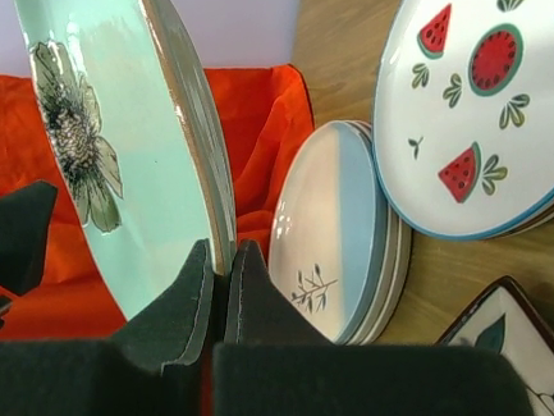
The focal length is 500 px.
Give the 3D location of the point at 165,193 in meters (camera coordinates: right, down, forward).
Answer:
(-0.041, -0.005, 0.185)

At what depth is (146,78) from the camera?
0.544ft

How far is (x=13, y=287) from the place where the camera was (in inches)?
11.56

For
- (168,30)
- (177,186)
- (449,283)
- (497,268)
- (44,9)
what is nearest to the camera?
(168,30)

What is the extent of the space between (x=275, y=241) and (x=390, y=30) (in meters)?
0.247

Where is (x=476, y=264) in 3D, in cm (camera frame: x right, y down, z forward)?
(11.9, 3.3, 30.7)

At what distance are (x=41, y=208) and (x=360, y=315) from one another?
0.737 feet

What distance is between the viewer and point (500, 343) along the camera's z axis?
266mm

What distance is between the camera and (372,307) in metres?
0.363

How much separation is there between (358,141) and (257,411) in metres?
0.382

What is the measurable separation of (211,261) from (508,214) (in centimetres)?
18.8

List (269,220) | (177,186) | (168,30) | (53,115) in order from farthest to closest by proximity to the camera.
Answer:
(269,220) → (53,115) → (177,186) → (168,30)

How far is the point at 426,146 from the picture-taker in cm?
33.9

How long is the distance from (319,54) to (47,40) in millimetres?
400

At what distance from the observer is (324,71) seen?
1.830 ft

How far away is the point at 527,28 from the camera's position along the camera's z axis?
0.269 meters

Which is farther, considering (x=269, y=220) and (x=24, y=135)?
(x=269, y=220)

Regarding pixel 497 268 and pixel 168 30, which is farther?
pixel 497 268

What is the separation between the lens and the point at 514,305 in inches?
10.10

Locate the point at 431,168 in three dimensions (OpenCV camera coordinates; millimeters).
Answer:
(100, -26, 331)

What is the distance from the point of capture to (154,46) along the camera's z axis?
0.341 feet

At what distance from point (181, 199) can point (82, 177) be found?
103 mm

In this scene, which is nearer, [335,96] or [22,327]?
[22,327]
